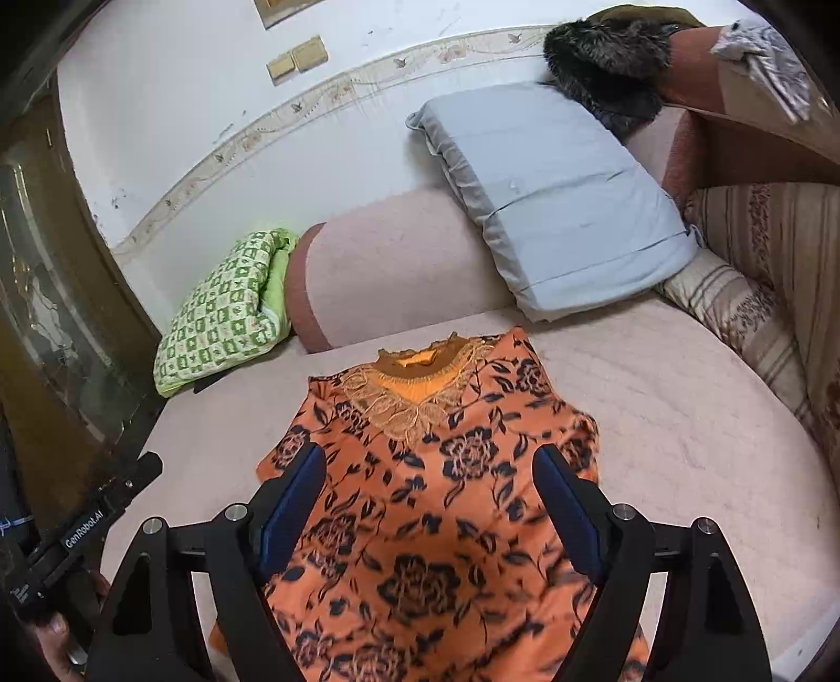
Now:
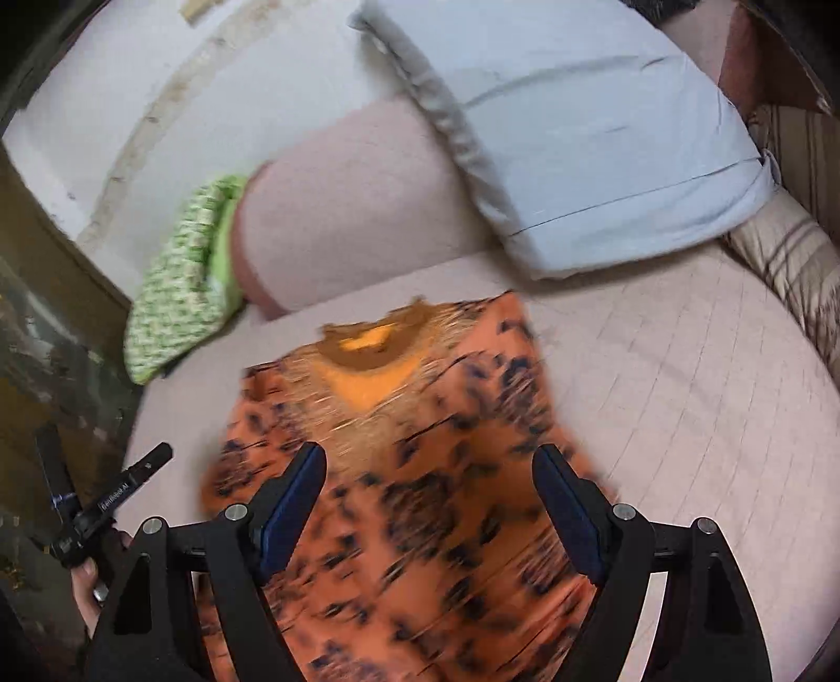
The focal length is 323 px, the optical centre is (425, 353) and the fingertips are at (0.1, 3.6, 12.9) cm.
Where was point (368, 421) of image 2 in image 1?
[420, 408]
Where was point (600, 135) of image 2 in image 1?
[577, 228]
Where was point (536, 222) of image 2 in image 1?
[537, 281]
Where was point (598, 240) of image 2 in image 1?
[578, 291]
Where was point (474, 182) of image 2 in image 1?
[498, 258]
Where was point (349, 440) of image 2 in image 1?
[405, 421]
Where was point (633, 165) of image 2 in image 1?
[597, 246]
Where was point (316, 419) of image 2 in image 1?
[373, 411]
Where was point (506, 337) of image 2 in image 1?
[518, 350]
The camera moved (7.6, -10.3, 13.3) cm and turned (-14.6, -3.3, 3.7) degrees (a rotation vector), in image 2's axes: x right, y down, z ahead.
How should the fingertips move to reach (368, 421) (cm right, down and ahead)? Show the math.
Same point in image 1: (420, 408)
Lens distortion: small
Corrected for the turn = (420, 408) rotated by (14.6, 3.3, -3.7) degrees = (440, 325)
Disparity in y = 325 − 421 = -96 px
Pixels from centre = 325 − 353 = -28 px
Depth = (focal length × move down − pixels from centre × move ahead) / disparity = (323 × (-10.3) − (-28) × 13.3) / (-96) = (-3326.9 − (-372.4)) / (-96) = -2954.5 / (-96) = 30.8 cm
Right of the camera = (x − centre x) × depth / focal length = (368 − 425) × 30.8 / 323 = -5.4 cm
Down from the camera = (y − centre y) × depth / focal length = (421 − 353) × 30.8 / 323 = 6.5 cm
From the fingertips = (right, down, depth) − fingertips = (-5.4, 6.5, 30.8) − (0.1, 3.6, 12.9) = (-5.5, 2.9, 17.9) cm
Between the fingers? no
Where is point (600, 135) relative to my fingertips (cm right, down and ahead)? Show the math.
Same point in image 1: (577, 228)
Lens distortion: too large to triangulate
Estimated depth ≈ 18.5 cm
Right of the camera ≈ 14.0 cm
Down from the camera ≈ -17.4 cm
From the fingertips = (right, down, depth) − fingertips = (14.0, -17.4, 18.5) − (0.1, 3.6, 12.9) = (13.9, -21.0, 5.6) cm
Between the fingers? no
